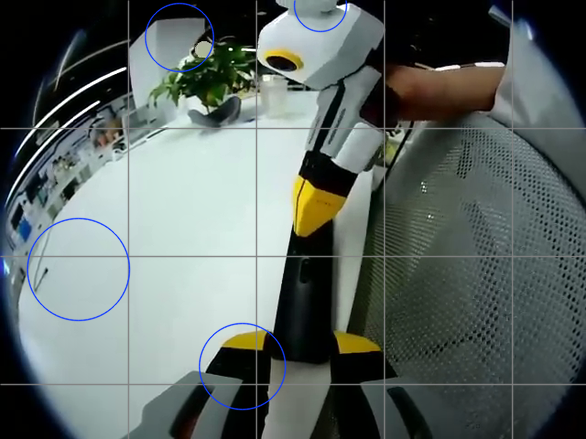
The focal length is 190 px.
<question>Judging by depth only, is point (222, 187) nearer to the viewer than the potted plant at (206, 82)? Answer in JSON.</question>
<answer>{"estimate": true}</answer>
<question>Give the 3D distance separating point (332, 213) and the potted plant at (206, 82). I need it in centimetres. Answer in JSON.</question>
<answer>{"estimate_cm": 62.6}</answer>
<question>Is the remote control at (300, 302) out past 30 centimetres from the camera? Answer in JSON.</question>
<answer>{"estimate": false}</answer>
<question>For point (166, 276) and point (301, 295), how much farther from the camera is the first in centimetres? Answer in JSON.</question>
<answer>{"estimate_cm": 2.6}</answer>
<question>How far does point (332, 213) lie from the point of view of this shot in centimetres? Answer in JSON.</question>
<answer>{"estimate_cm": 13.3}</answer>
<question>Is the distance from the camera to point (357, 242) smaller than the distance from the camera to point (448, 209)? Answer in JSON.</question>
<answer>{"estimate": false}</answer>
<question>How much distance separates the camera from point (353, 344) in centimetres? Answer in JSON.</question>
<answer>{"estimate_cm": 8.7}</answer>
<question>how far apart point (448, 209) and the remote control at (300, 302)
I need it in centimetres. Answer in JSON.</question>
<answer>{"estimate_cm": 12.8}</answer>
